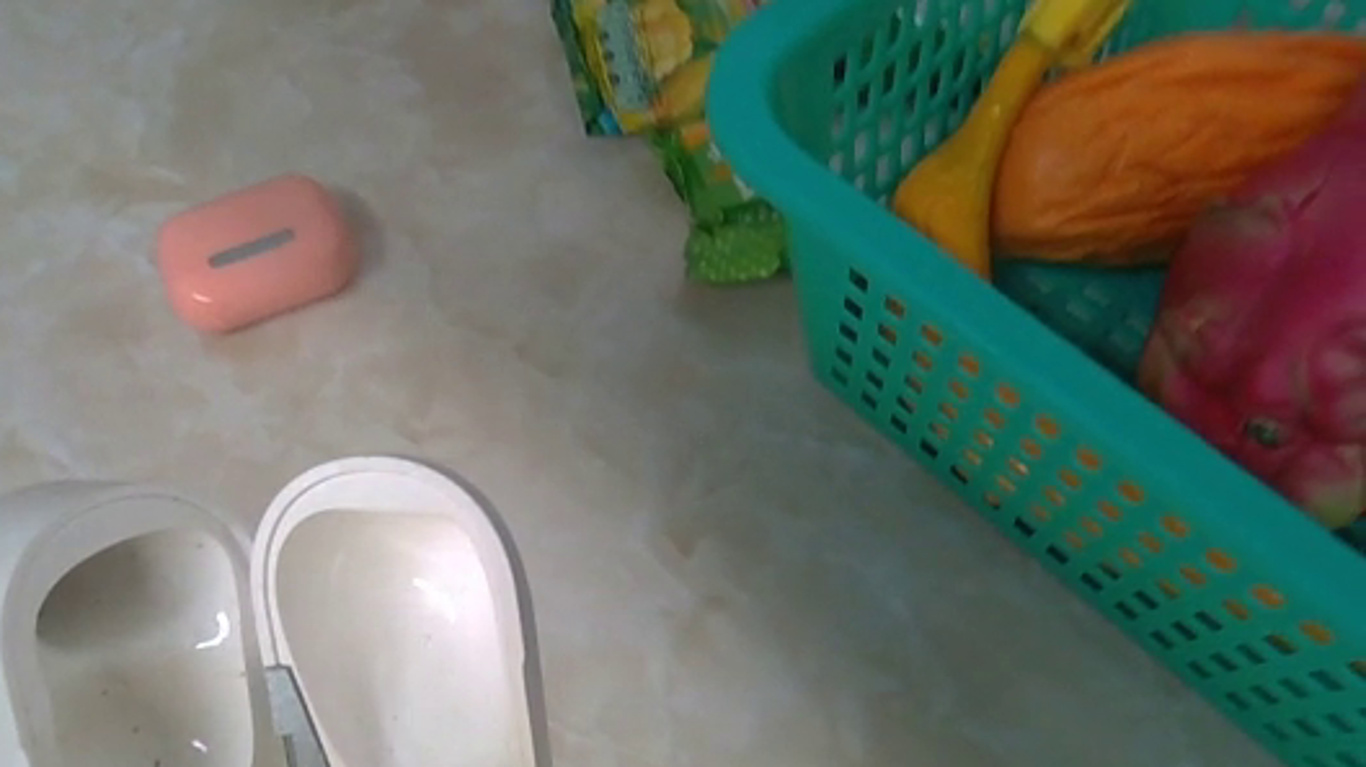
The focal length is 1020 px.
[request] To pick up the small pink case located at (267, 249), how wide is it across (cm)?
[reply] 5.8 cm
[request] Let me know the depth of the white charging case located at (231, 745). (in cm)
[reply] 8.9 cm
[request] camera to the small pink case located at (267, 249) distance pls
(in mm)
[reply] 310 mm
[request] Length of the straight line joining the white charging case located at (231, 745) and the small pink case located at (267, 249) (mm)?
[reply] 252 mm
